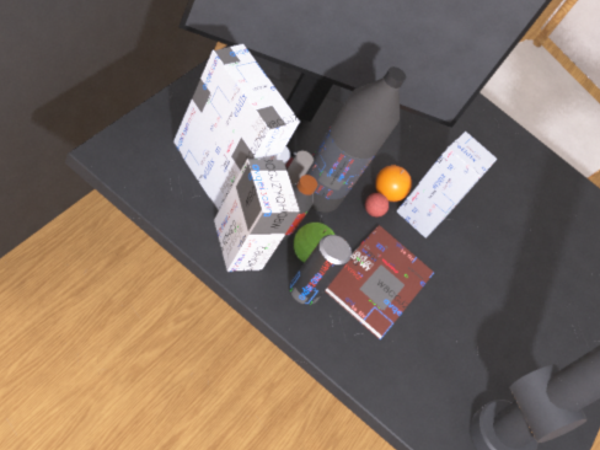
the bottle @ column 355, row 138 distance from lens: 4.6 ft
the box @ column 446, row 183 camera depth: 5.0 ft
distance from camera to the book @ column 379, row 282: 4.9 ft
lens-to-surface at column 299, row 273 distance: 4.6 ft
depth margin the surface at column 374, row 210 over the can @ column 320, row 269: 0.7 ft
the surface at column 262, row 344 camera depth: 7.3 ft
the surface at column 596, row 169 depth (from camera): 7.8 ft
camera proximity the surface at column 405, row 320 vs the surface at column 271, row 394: the surface at column 405, row 320
